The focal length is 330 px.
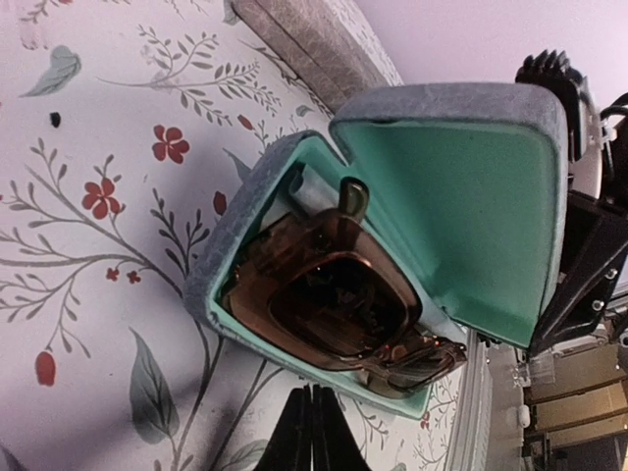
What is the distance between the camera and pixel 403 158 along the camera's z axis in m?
0.093

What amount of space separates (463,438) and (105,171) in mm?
339

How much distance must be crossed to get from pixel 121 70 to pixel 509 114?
0.405 feet

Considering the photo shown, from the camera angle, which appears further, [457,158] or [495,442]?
[495,442]

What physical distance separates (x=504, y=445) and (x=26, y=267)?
1.983ft

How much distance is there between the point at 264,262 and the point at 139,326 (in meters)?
0.040

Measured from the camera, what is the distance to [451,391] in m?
0.257

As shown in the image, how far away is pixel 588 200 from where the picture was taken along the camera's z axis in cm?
14.5

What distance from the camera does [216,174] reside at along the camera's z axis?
12.6 cm

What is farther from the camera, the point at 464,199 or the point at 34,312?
the point at 464,199

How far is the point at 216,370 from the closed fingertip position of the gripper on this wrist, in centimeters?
3.1

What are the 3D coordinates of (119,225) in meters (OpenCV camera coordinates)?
(-0.056, -0.002, 0.087)

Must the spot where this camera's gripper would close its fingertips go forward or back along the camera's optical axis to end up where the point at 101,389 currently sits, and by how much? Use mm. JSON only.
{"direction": "back", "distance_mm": 27}

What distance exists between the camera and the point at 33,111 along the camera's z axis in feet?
0.232

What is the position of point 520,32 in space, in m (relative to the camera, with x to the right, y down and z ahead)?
(0.377, -0.357, 0.449)

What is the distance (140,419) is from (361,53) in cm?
26.5

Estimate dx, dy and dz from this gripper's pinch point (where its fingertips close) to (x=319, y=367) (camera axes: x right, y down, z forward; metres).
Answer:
(0.002, -0.007, 0.011)

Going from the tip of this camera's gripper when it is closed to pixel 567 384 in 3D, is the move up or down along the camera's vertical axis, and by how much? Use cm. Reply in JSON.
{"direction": "down", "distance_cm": 204.7}

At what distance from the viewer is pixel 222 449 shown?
0.086 m

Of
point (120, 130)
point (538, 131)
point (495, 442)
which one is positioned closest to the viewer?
point (538, 131)

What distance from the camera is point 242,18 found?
6.98 inches

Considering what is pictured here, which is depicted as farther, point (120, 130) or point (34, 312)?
point (120, 130)

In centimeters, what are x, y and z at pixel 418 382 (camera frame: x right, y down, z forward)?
(5.3, 7.5, 14.9)

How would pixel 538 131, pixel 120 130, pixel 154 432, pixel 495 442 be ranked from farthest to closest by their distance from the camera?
1. pixel 495 442
2. pixel 120 130
3. pixel 154 432
4. pixel 538 131

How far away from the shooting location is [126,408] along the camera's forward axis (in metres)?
0.070

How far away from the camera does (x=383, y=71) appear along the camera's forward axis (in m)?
0.448
